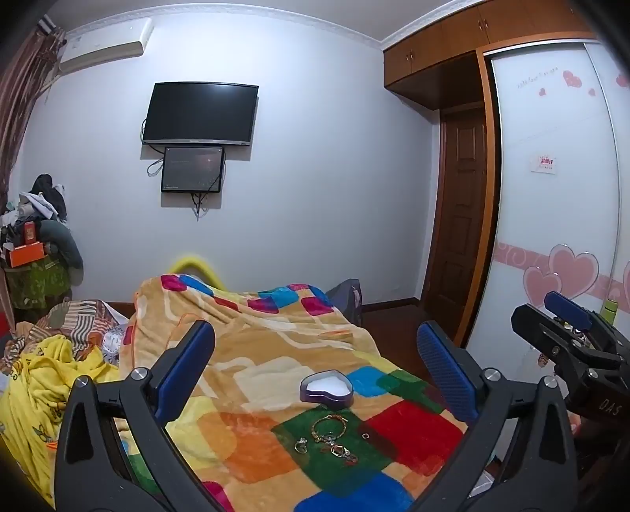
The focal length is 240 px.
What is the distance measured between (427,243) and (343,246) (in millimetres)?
942

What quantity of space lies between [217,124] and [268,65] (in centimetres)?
61.8

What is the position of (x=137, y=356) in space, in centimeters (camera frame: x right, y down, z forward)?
(-50.5, 29.1, 50.6)

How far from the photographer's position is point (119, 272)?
1267 mm

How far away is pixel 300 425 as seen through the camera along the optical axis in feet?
1.09

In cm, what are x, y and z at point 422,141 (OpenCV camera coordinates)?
(102.3, -107.1, 198.2)

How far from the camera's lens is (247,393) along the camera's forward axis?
401 millimetres

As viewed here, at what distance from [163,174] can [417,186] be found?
2.06 metres

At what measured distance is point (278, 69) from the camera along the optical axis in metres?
1.37

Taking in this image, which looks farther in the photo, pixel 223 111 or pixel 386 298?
pixel 386 298

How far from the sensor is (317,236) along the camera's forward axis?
1.79 m

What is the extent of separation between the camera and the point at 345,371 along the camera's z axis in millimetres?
505

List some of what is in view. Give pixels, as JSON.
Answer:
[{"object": "thin gold chain bracelet", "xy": [330, 427]}]

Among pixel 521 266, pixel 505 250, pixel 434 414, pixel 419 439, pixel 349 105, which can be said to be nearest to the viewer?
pixel 419 439

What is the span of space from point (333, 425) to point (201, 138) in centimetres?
154.3

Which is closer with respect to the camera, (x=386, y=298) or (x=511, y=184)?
(x=511, y=184)

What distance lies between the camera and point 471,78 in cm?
112.8

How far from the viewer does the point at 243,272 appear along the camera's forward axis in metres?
1.63
